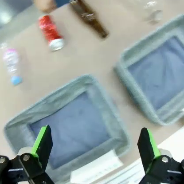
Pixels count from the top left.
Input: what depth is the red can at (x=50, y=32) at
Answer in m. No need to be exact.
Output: 0.49
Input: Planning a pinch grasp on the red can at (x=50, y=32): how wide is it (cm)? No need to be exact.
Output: 5
